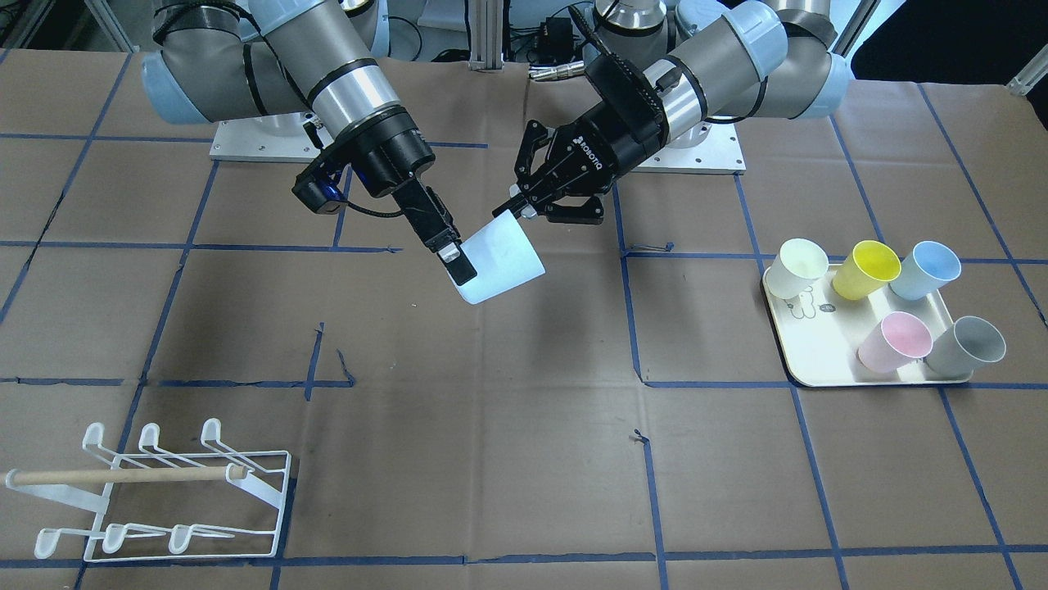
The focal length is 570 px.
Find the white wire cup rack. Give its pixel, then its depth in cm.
(219, 501), 75.2 cm
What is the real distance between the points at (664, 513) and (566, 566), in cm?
15.1
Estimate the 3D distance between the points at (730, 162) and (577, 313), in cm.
45.0
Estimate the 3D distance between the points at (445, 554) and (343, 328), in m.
0.372
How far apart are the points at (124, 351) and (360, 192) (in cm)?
44.1
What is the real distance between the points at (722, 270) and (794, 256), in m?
0.114
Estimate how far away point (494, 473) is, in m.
0.791
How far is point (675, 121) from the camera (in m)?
0.559
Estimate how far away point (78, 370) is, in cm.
83.3
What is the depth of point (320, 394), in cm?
83.5
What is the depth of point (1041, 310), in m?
0.961
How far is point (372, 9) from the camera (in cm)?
92.2
